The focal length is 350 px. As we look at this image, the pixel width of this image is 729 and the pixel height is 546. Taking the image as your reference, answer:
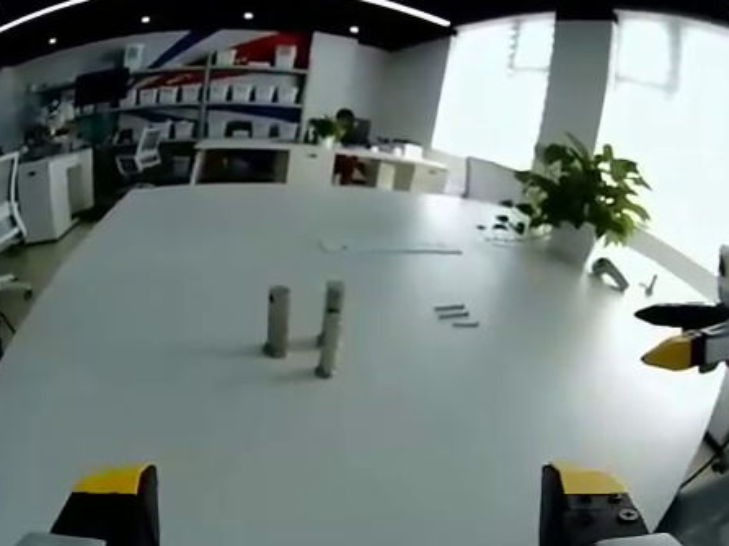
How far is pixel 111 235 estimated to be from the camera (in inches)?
20.38

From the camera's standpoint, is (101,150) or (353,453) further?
(101,150)

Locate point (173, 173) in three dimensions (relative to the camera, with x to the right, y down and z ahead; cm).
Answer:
(-255.1, -143.9, 406.6)

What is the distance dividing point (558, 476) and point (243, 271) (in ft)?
1.449

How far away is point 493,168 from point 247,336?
1735mm

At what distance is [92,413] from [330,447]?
0.194 m

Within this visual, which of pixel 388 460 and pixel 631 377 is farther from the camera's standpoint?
pixel 631 377

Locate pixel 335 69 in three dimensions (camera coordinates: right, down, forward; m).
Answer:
(-0.393, -3.131, 4.600)

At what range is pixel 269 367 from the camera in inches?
11.37

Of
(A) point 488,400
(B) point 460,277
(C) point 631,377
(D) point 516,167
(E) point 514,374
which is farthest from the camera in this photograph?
(D) point 516,167

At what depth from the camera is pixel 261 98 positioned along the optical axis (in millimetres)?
4301

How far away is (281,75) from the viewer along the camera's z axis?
4.374 metres

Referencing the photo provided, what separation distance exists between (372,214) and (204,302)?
0.553m

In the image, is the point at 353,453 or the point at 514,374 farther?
the point at 514,374

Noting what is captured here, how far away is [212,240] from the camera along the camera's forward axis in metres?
0.542

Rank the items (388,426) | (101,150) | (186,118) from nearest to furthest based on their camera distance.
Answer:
(388,426)
(101,150)
(186,118)

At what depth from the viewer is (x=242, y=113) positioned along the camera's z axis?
14.248 ft

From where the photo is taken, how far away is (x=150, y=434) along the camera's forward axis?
0.635ft

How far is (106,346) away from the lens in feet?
0.862

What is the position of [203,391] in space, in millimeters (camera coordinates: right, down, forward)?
(-130, 94, 245)

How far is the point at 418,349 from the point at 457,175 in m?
3.809

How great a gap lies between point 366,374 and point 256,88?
500.1 centimetres

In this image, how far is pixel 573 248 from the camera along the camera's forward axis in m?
0.832
